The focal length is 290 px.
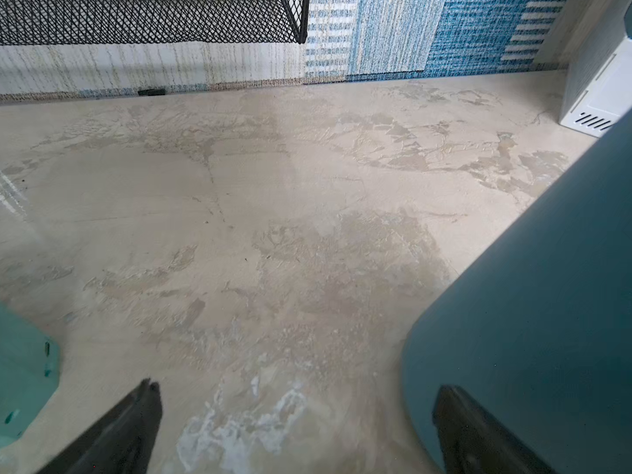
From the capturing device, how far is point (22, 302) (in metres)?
0.174

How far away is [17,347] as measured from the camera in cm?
12.8

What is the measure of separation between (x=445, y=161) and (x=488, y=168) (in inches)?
1.67

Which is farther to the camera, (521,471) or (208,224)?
(208,224)

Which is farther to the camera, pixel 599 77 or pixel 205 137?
pixel 599 77

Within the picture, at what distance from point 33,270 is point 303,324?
18.5 centimetres

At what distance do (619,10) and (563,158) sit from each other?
211mm

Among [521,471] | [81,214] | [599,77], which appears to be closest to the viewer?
[521,471]

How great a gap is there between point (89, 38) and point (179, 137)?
0.129 m

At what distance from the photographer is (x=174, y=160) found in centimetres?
26.9

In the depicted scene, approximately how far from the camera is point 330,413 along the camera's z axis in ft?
0.511

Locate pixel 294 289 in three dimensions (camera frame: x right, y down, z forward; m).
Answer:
(-0.015, 0.033, 0.198)

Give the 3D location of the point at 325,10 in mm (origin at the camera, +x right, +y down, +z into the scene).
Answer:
(11, -267, 365)

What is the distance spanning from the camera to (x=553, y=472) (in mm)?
63

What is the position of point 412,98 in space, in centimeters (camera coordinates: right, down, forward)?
(12.4, -16.8, 38.3)

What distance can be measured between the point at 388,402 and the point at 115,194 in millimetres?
249

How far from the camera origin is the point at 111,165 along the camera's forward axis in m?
0.257

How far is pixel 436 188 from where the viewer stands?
27.9cm

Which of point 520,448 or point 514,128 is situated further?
point 514,128

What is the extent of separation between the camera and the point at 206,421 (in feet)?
0.485

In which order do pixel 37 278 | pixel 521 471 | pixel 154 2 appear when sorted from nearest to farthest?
pixel 521 471 < pixel 37 278 < pixel 154 2

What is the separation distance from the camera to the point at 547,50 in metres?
0.497

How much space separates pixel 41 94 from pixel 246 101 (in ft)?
0.774
